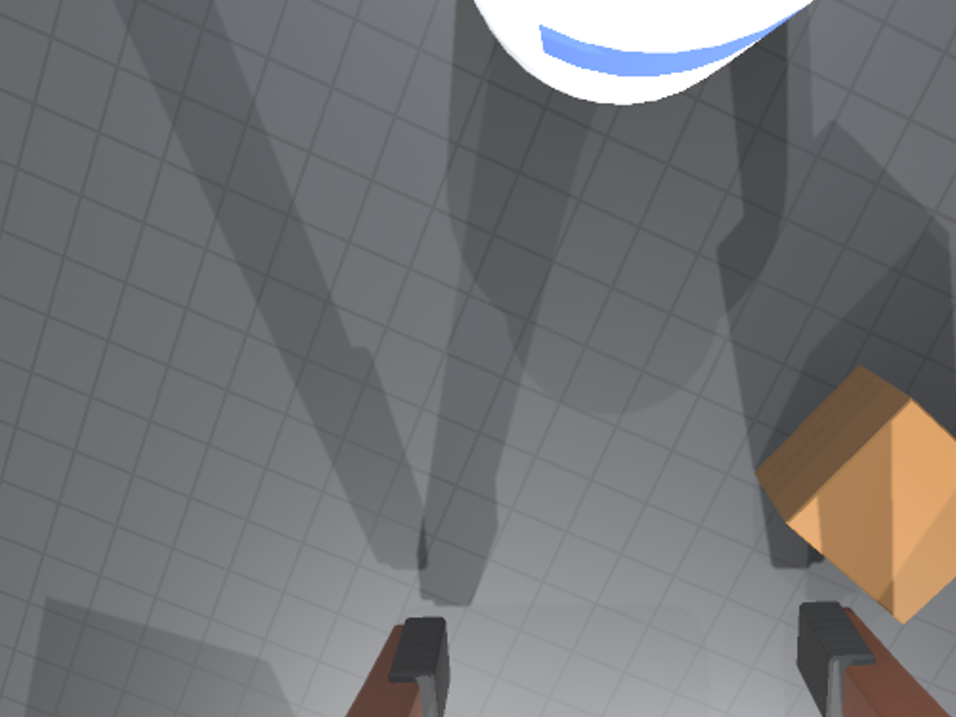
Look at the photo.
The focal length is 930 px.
[request] In the robot's wrist image, does the tool tip move up or down to aim at the cube seen at (888, 494)?
[reply] up
[request] The spot at (706, 612): offset from the fingertips, in the hand frame? (Unit: m) Number only. Count left and down and forward as positive.
[reply] (-0.016, 0.000, 0.010)
[request] Where does the spot at (159, 104) sit relative to the end effector, in its frame, along all three axes? (Unit: m) Number only. Count left and down and forward as positive.
[reply] (0.074, -0.088, 0.014)
[request] lateral delta fingertips to the cube seen at (888, 494)
(Unit: m) Number only. Count left as positive.
[reply] -0.037
